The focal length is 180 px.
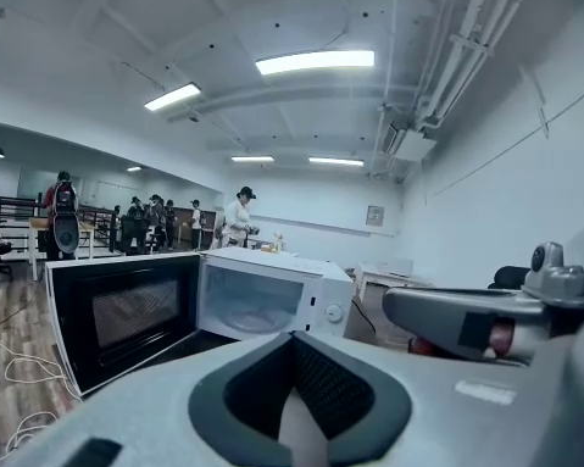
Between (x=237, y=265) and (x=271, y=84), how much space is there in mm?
3482

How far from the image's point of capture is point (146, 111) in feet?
10.05

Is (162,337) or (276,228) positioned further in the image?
(276,228)

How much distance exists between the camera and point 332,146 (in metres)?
4.48

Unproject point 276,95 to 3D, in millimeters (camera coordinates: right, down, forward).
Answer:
(-270, -2523, 2941)

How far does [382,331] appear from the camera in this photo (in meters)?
2.19

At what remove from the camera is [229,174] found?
5.85 meters

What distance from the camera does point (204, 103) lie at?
323.9cm

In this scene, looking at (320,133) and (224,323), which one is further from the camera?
(320,133)

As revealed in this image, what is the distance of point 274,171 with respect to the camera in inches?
219.50

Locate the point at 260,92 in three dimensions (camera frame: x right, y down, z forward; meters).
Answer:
(-0.546, -2.551, 2.849)

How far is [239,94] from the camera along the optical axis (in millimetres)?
2957

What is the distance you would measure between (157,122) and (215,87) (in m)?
1.79

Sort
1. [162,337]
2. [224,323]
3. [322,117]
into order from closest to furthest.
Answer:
[162,337], [224,323], [322,117]

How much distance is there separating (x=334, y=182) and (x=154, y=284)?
539.7 cm

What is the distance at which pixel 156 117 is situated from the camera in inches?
131.88

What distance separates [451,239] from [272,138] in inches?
178.55

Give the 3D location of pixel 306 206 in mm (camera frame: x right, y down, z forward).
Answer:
(431, -790, 5364)

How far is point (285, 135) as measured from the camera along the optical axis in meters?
4.39

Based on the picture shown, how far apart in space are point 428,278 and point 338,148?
3.63m

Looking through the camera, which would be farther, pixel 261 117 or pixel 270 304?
pixel 261 117

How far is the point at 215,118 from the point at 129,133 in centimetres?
195.8

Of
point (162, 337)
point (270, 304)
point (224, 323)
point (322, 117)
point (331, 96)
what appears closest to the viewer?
point (162, 337)
